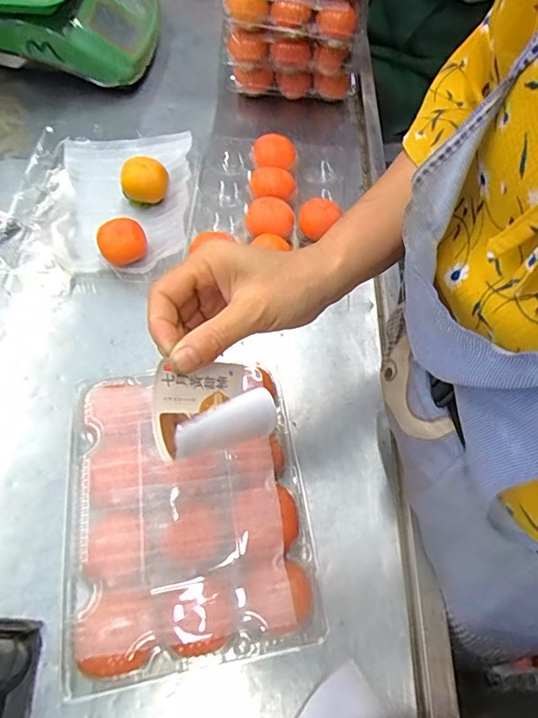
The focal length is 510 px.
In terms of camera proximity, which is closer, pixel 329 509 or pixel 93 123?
pixel 329 509

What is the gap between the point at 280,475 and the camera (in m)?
0.41

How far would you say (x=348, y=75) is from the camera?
0.64m

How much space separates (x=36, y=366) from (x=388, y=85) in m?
0.80

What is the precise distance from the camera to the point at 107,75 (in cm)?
66.4

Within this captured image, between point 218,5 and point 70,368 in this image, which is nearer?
point 70,368

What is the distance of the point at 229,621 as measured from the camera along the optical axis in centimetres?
34.7

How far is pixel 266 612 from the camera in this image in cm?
34.9

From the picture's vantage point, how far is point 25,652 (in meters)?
0.36

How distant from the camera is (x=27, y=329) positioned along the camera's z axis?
50.8 centimetres

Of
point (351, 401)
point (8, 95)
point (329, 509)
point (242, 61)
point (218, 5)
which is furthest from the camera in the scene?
point (218, 5)

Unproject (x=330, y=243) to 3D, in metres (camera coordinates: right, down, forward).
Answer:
(0.040, -0.074, 0.321)

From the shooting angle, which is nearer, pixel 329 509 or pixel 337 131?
pixel 329 509

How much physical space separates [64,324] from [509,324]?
0.42 metres

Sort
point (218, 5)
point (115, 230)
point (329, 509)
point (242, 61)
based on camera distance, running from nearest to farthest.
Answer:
point (329, 509) → point (115, 230) → point (242, 61) → point (218, 5)

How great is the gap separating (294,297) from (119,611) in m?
0.23

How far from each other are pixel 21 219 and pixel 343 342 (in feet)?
1.23

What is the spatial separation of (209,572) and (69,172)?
0.47 meters

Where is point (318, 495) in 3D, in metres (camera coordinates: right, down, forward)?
(0.043, 0.112, 0.432)

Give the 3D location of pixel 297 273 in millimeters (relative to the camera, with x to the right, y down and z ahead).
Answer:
(18, -52, 305)

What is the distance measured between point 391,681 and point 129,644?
0.592 feet

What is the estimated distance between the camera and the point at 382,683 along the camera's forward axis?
1.195 ft

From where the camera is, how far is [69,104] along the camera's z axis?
664 millimetres
